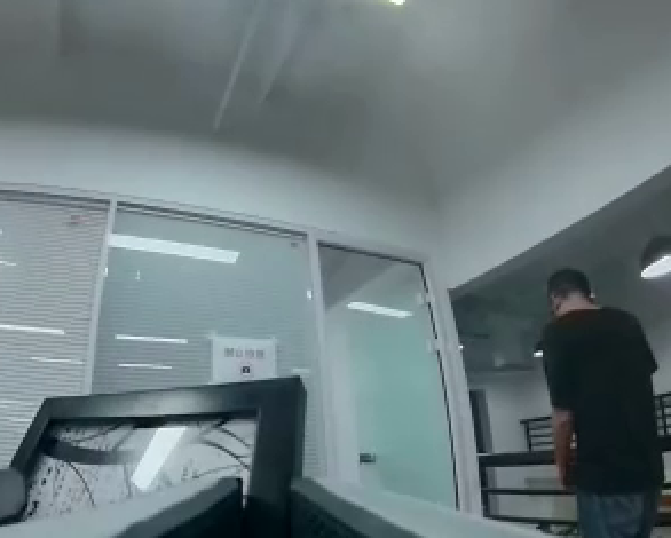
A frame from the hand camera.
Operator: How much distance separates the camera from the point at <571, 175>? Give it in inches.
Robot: Looks like 80.7 inches.
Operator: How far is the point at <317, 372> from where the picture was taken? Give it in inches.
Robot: 71.7 inches.
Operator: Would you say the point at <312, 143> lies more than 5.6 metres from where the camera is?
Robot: no
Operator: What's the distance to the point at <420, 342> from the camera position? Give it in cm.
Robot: That's 256.9 centimetres.
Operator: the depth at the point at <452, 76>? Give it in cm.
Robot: 287.1 centimetres, roughly.
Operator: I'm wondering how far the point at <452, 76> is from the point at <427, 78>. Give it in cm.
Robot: Estimated: 22.3 centimetres.
